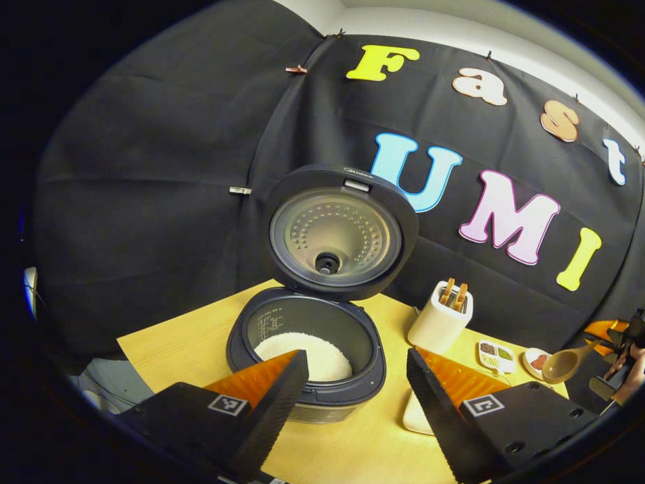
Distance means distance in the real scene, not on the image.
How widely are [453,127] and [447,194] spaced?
310mm

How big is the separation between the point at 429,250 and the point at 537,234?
444 millimetres

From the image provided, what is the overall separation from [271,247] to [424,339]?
18.07 inches

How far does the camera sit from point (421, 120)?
688 mm

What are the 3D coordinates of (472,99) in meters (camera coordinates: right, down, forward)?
(0.551, -0.659, 0.565)

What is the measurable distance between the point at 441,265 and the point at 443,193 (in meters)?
0.299

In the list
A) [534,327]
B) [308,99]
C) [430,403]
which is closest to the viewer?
[430,403]

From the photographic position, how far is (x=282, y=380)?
0.096 metres

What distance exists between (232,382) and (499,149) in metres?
0.956

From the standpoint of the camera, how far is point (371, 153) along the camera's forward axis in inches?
31.41

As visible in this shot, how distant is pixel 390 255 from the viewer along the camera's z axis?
1.119ft

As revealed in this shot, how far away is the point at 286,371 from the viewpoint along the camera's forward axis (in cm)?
10.6

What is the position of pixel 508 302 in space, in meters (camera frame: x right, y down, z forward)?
(0.705, 0.264, 0.614)

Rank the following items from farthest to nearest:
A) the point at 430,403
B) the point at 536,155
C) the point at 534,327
the point at 534,327, the point at 536,155, the point at 430,403

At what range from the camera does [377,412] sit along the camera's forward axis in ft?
0.953

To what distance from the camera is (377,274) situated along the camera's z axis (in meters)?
0.368

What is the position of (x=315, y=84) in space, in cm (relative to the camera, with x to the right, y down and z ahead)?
(-7.2, -84.8, 82.1)

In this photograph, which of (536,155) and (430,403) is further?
(536,155)

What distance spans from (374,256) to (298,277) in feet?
0.460

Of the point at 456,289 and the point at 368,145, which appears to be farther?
the point at 368,145

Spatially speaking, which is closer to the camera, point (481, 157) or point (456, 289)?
point (456, 289)

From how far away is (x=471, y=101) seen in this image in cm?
56.8

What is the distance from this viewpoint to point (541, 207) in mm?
512
